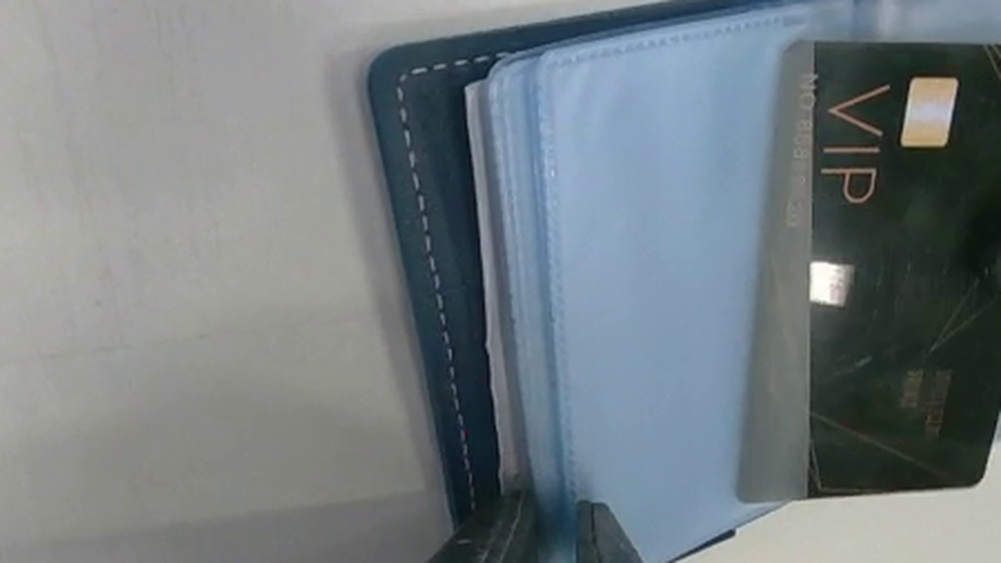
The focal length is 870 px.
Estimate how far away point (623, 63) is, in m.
0.127
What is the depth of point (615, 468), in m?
0.155
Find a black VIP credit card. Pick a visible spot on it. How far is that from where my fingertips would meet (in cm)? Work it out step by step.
Where the fingertips would meet: at (552, 510), depth ≈ 15.0 cm
Black VIP credit card: at (908, 145), depth ≈ 15.1 cm
Forward = object depth - fingertip depth = 15.1 - 15.0 = 0.1 cm
Right of the fingertips ≈ 6.2 cm
Down from the fingertips ≈ -6.3 cm
Total distance = sqrt(forward^2 + right^2 + down^2) = sqrt(0.1^2 + 6.2^2 + (-6.3)^2) = 8.8 cm
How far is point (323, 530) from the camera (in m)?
0.137
